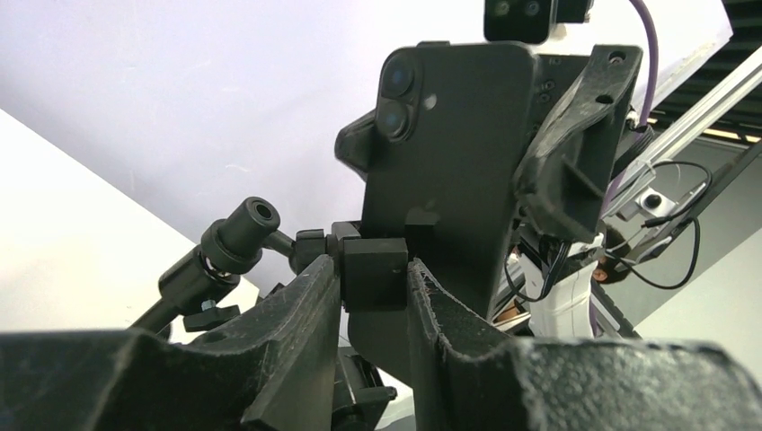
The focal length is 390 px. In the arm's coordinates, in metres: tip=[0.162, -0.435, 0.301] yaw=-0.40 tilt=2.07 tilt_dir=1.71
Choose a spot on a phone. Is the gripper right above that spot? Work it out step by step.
Phone: at (456, 89)
Going straight down, the gripper lands at: (373, 262)
Gap right in the image ≈ -0.023 m, after correcting for the viewing angle (in raw pixels, the point is right of the landing spot)
Gap up in the image ≈ 0.008 m
Image right, in the arm's axes = (cos(yaw), sin(yaw)) = (cos(-0.40), sin(-0.40)) = (0.921, -0.389)
Image up, in the arm's axes = (-sin(yaw), cos(yaw)) = (0.389, 0.921)
Move = gap right × image right + gap up × image up = -0.023 × (0.921, -0.389) + 0.008 × (0.389, 0.921) = (-0.018, 0.016) m
Goal = tip + move = (0.162, -0.435) + (-0.018, 0.016) = (0.144, -0.419) m
Length of the move = √((-0.018)² + 0.016²) = 0.024 m
Lined up (within 0.02 m)? 0.024 ≥ 0.02, so no
